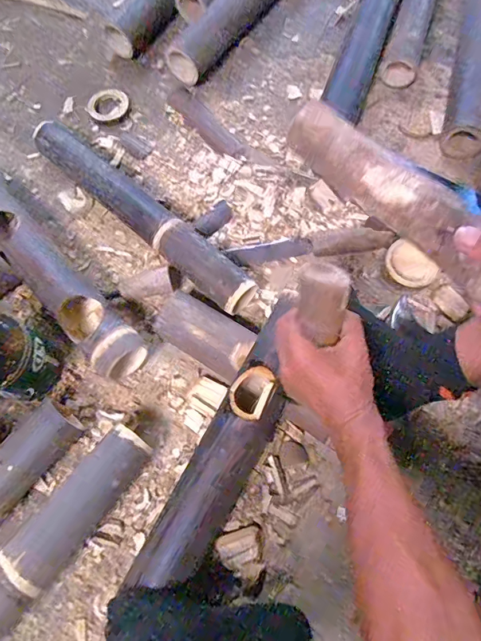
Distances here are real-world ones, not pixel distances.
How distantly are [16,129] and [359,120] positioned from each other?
65.0 centimetres

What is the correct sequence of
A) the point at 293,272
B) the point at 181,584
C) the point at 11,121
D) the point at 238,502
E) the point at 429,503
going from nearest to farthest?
1. the point at 429,503
2. the point at 181,584
3. the point at 238,502
4. the point at 293,272
5. the point at 11,121

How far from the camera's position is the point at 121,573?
55.5cm

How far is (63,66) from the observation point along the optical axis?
0.84 meters

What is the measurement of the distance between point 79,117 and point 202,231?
340mm

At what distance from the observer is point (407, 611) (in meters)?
0.31

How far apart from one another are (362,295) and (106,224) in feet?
1.45

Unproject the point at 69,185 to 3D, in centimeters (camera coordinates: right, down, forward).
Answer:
(-29.9, -23.5, 74.6)

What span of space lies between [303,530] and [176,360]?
0.29 meters

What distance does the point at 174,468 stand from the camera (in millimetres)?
592

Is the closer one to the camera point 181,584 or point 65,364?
point 181,584

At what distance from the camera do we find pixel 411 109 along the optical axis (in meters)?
0.80

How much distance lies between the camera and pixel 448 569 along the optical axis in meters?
0.32

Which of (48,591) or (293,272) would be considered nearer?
(48,591)

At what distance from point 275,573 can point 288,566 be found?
1.9cm

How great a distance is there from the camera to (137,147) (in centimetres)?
78.1

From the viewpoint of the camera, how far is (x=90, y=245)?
712mm

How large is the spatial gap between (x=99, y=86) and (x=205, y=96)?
0.21m

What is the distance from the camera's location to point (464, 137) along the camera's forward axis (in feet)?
2.50

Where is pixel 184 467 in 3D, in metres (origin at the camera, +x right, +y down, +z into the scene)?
(-0.078, 0.204, 0.593)

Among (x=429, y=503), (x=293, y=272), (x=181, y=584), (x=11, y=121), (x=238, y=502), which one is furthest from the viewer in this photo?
(x=11, y=121)

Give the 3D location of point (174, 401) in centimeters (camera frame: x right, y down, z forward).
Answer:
(-9.7, 11.8, 62.4)
